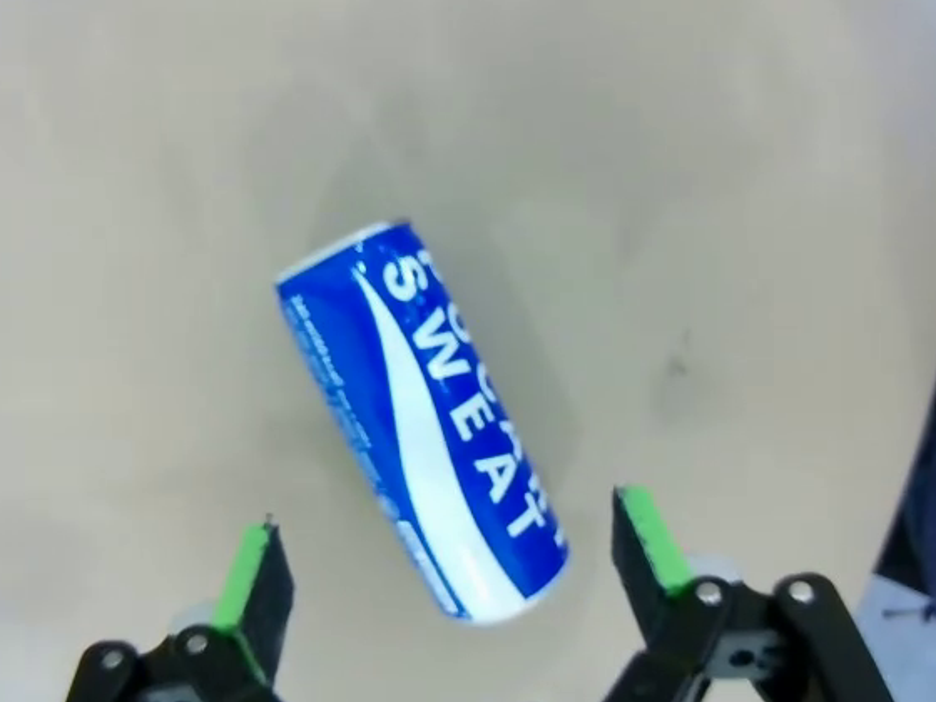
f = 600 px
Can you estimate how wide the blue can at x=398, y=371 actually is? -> The blue can at x=398, y=371: about 4.8cm.
